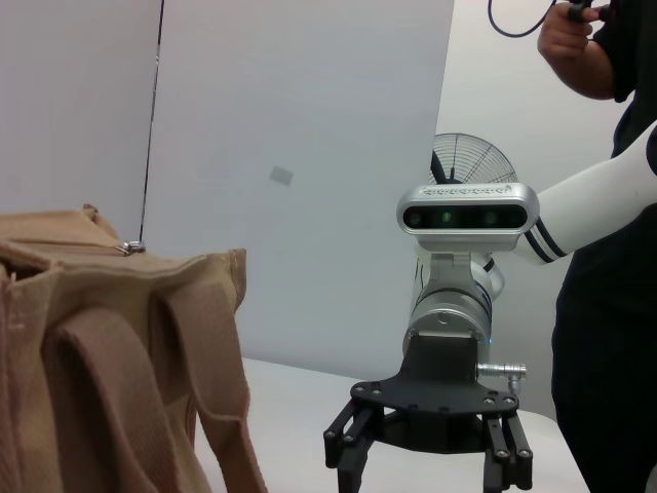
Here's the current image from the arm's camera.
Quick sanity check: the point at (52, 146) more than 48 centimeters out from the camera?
yes
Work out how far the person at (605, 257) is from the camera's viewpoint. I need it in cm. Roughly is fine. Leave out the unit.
96
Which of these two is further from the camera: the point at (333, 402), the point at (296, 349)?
point at (296, 349)
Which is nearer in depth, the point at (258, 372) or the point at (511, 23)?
point at (258, 372)
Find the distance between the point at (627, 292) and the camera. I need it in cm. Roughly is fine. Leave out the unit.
95
